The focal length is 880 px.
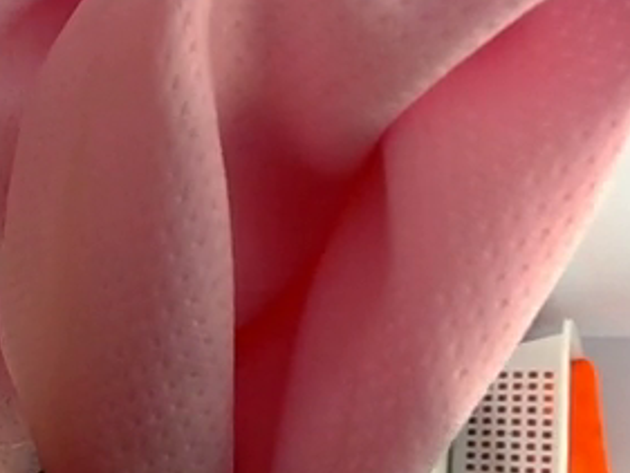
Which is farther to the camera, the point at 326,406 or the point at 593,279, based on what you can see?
the point at 593,279

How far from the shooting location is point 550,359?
0.761 m

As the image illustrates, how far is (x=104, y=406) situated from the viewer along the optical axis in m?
0.074

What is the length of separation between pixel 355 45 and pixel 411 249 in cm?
1.8

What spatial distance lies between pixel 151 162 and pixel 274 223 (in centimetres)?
1.8

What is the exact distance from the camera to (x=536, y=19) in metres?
0.075

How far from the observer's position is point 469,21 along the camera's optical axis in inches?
2.86

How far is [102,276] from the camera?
75 mm

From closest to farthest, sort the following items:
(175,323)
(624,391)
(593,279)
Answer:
(175,323)
(593,279)
(624,391)

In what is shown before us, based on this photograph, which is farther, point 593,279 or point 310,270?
point 593,279

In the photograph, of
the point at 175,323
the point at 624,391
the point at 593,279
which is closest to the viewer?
the point at 175,323

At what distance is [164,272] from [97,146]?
1.3 cm

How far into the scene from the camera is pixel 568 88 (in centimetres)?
7.4

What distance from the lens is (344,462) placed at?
0.244 feet

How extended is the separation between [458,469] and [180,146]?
2.483 ft

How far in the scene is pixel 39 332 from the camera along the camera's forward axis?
0.081 m

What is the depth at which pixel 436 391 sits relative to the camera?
0.241ft

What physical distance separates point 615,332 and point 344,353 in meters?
0.987

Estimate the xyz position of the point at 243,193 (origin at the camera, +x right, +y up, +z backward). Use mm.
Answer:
(-7, 4, -85)

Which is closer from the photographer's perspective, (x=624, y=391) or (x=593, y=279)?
(x=593, y=279)

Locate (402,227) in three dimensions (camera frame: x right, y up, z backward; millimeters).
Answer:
(8, 1, -77)

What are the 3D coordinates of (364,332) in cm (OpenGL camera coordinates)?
(0.4, -0.9, -7.8)
